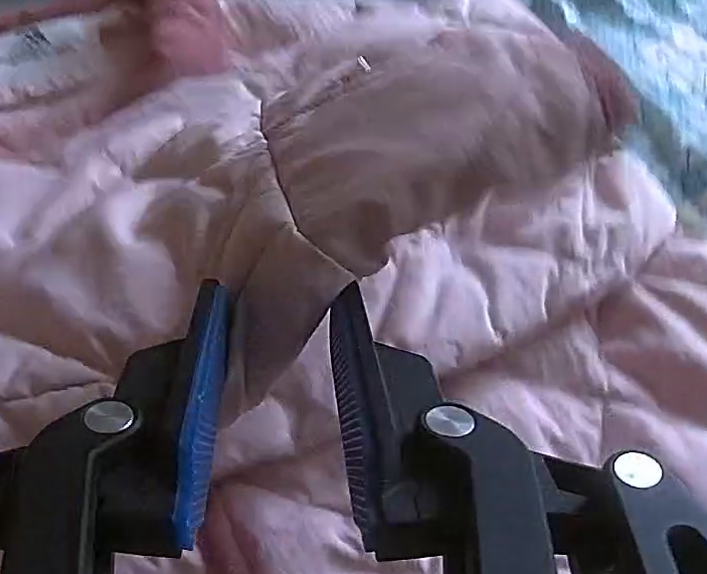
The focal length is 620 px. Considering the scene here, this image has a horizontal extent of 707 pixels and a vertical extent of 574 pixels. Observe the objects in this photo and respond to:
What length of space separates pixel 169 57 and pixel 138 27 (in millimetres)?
52

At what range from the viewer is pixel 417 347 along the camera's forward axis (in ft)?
0.679

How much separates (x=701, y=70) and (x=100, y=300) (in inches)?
16.73

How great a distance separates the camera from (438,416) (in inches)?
3.22

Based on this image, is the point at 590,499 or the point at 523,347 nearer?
the point at 590,499

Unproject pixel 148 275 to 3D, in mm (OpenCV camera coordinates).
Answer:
(-60, -2, 176)

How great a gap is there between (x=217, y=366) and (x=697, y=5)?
51.5cm

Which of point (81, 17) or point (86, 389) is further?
point (81, 17)

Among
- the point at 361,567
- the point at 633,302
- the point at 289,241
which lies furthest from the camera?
the point at 633,302

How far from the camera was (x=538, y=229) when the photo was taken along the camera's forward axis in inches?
9.49

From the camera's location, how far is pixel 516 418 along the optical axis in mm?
214

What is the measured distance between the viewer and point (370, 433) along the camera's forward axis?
0.083 meters

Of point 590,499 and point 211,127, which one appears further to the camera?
point 211,127

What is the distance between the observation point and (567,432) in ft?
0.702

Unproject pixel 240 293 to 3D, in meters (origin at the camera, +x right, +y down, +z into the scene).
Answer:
(-0.022, 0.001, 0.120)

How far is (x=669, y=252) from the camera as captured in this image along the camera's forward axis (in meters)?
0.251

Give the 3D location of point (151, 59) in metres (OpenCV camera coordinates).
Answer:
(-0.106, -0.117, 0.296)

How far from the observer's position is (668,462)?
7.90 inches

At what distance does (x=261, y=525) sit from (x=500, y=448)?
5.38 inches

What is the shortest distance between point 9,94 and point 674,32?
1.538 feet

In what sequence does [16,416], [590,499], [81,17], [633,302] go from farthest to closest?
[81,17] → [633,302] → [16,416] → [590,499]

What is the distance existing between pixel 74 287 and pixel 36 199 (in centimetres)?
4.6

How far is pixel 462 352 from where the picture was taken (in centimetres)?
21.0
